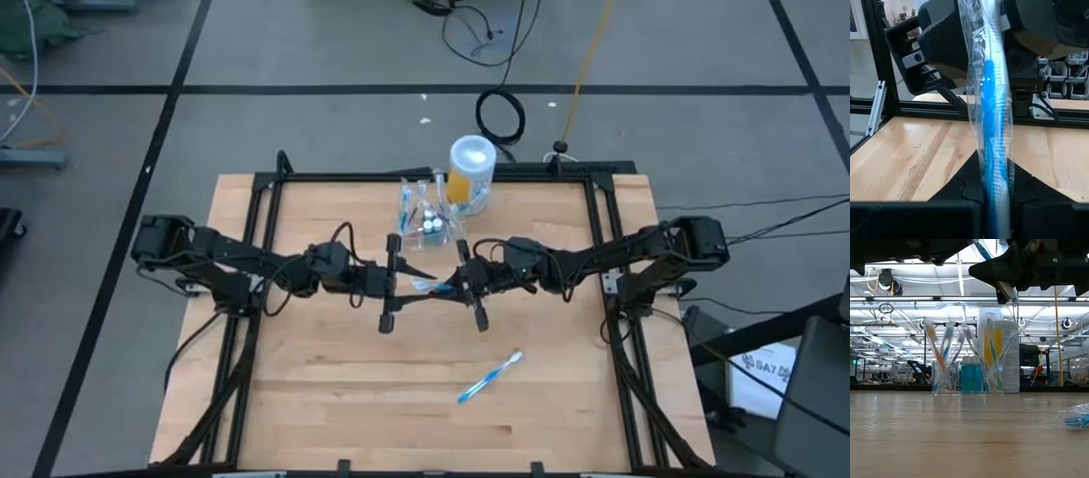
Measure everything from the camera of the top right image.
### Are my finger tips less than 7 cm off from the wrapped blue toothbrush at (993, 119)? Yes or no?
yes

